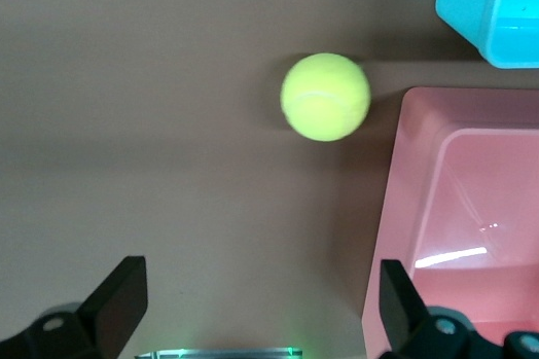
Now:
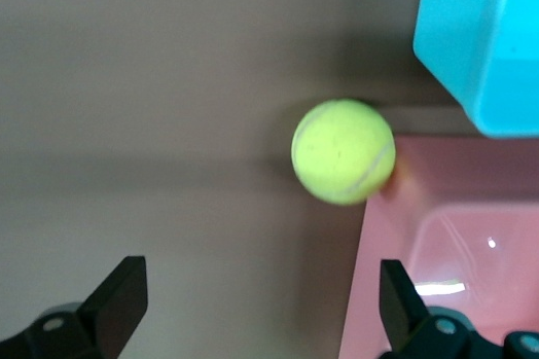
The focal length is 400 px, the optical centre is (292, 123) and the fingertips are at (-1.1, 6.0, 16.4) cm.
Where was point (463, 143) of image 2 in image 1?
[479, 91]
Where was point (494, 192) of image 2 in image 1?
[504, 124]
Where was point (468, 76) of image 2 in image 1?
[481, 23]
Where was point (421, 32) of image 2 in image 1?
out of view
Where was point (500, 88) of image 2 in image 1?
[510, 38]
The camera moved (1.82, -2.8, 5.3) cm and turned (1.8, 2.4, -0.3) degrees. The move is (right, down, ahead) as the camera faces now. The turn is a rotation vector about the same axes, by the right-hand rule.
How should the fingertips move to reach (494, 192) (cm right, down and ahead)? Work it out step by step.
In image 1: (504, 124)
Lens distortion: small
Corrected for the turn = (504, 124) rotated by (-1.8, -2.4, 0.3) degrees = (483, 137)
Parallax in y = 137 - 192 = -55 px
Pixels from centre = 137 - 123 = 14 px
Depth = (focal length * move down - pixels from centre * move ahead) / parallax = (400 * (-2.8) - 14 * 5.3) / (-55) = (-1120 - 74.2) / (-55) = -1194.2 / (-55) = 21.7 cm
Right of the camera = (x - centre x) * depth / focal length = (494 - 292) * 21.7 / 400 = 11.0 cm
Down from the camera = (y - centre y) * depth / focal length = (192 - 123) * 21.7 / 400 = 3.7 cm
Offset = (right, down, depth) - fingertips = (11.0, 3.7, 21.7) - (-1.1, 6.0, 16.4) = (12.1, -2.3, 5.3) cm
Would closing now pinch that exact spot? no
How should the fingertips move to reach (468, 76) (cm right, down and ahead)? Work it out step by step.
In image 1: (481, 23)
Lens distortion: small
Corrected for the turn = (481, 23) rotated by (-1.8, -2.4, 0.3) degrees = (460, 39)
Parallax in y = 39 - 76 = -37 px
Pixels from centre = 39 - 123 = -84 px
Depth = (focal length * move down - pixels from centre * move ahead) / parallax = (400 * (-2.8) - (-84) * 5.3) / (-37) = (-1120 - (-445.2)) / (-37) = -674.8 / (-37) = 18.2 cm
Right of the camera = (x - centre x) * depth / focal length = (468 - 292) * 18.2 / 400 = 8.0 cm
Down from the camera = (y - centre y) * depth / focal length = (76 - 123) * 18.2 / 400 = -2.1 cm
Offset = (right, down, depth) - fingertips = (8.0, -2.1, 18.2) - (-1.1, 6.0, 16.4) = (9.1, -8.1, 1.8) cm
Would closing now pinch that exact spot? no
